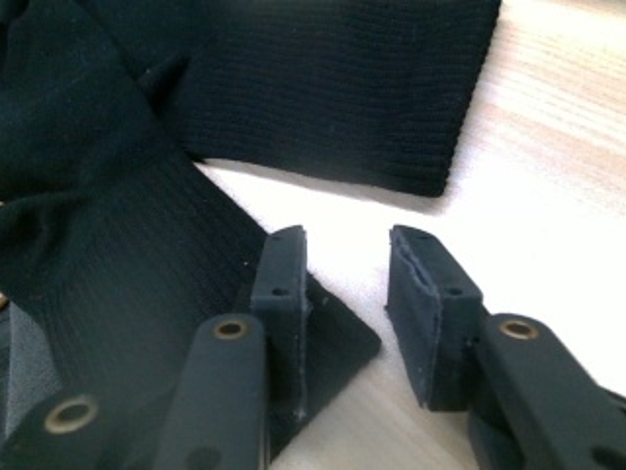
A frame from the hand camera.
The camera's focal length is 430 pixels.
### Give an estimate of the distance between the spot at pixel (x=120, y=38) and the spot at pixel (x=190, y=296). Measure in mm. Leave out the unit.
137

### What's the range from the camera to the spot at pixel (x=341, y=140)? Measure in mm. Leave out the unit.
132

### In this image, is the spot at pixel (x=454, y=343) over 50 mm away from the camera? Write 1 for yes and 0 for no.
1

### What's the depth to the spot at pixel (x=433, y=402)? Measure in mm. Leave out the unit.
76

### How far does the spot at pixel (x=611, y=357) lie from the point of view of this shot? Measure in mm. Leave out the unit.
92

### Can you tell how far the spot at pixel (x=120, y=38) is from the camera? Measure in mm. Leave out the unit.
185

